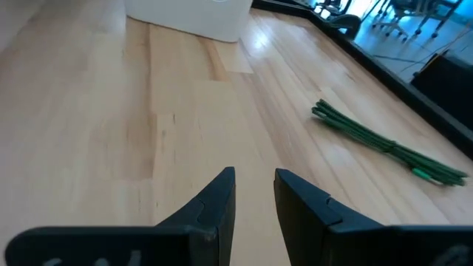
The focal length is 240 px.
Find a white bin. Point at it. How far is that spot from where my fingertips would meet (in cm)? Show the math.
Where the fingertips would meet: at (258, 175), depth ≈ 10.9 cm
White bin: at (212, 18), depth ≈ 34.2 cm
Forward = object depth - fingertip depth = 34.2 - 10.9 = 23.3 cm
Right of the fingertips ≈ -4.3 cm
Down from the fingertips ≈ -18.5 cm
Straight-line distance = √(forward² + right² + down²) = √(23.3² + (-4.3)² + (-18.5)²) = 30.1 cm
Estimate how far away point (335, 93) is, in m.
0.347
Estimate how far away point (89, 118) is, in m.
0.199
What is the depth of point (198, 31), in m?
0.358
